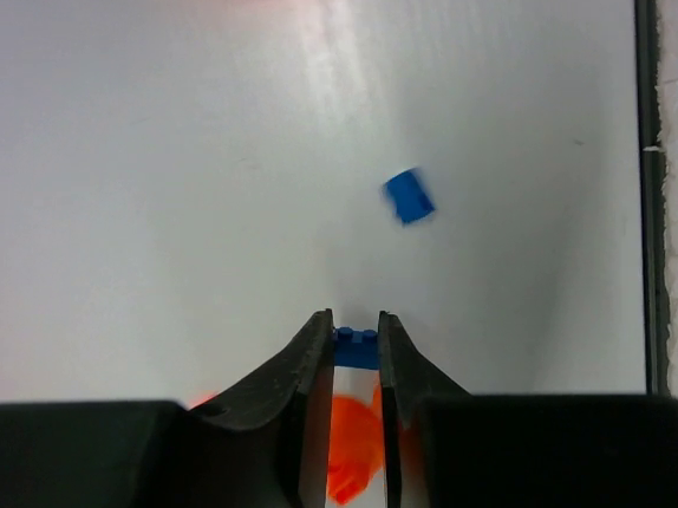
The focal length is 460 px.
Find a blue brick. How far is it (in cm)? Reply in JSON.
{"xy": [356, 349], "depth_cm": 15.5}
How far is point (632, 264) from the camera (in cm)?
16.1
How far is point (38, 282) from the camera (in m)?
0.179
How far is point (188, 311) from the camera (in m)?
0.179
